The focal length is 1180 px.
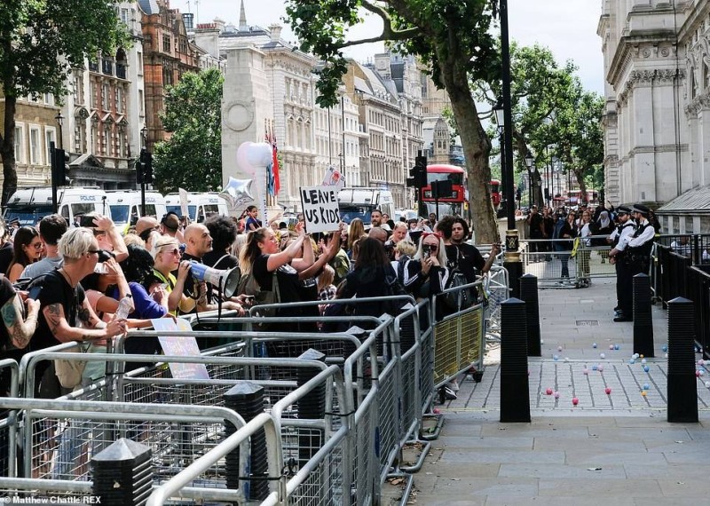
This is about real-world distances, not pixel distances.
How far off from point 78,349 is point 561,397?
6.11 meters

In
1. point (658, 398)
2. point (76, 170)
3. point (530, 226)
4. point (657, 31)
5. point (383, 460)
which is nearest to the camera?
point (383, 460)

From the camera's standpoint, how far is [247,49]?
246ft

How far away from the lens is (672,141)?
44.1 meters

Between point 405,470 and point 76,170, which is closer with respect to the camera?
point 405,470

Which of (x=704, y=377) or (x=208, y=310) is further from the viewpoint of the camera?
(x=704, y=377)

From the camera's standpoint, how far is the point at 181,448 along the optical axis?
5789 mm

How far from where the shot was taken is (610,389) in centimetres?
1154

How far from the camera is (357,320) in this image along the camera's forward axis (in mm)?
8680

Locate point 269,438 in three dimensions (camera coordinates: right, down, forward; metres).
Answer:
(-0.28, 0.61, 3.91)

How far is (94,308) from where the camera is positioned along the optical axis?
25.2 feet

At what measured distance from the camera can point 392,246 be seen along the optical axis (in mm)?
16078

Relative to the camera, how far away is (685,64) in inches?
1641

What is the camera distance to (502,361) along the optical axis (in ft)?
32.5

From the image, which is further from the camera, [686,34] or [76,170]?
[76,170]

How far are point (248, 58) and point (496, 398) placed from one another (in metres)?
65.8

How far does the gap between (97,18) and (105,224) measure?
117 ft

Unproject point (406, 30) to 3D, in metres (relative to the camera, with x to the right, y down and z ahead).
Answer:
(1.09, -4.73, 25.20)

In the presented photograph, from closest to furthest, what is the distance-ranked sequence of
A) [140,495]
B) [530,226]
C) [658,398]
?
[140,495] < [658,398] < [530,226]

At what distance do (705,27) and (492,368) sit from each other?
2357 centimetres

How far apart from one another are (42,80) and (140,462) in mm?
42718

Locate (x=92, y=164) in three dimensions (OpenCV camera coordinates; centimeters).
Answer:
(-1674, -564, 7556)

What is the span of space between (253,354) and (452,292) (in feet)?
11.2
